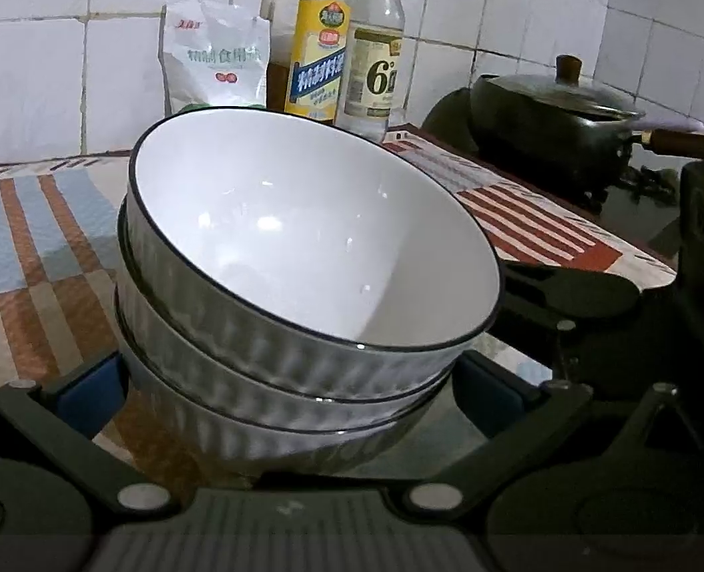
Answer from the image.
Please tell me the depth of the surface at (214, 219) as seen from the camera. 18.3 cm
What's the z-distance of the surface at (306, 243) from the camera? 20.5 cm
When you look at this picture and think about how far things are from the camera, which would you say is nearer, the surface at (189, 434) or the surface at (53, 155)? the surface at (189, 434)
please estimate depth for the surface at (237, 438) 12.4 cm
